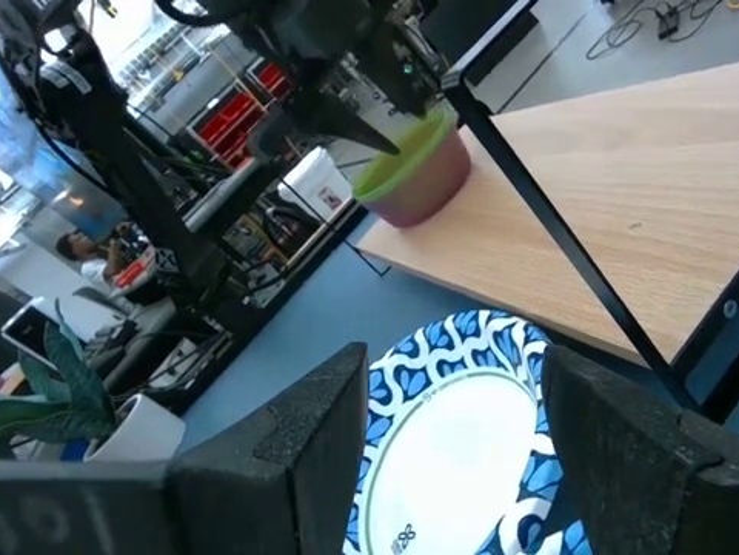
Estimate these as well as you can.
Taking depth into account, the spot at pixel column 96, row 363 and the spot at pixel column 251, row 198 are 52.0 cm apart.
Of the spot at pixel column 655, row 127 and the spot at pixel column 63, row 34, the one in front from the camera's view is the spot at pixel column 655, row 127.
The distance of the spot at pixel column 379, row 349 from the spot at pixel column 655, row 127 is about 28.7 cm.
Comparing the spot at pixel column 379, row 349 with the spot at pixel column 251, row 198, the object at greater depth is the spot at pixel column 251, row 198.
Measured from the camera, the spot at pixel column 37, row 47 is 48.7 cm away.
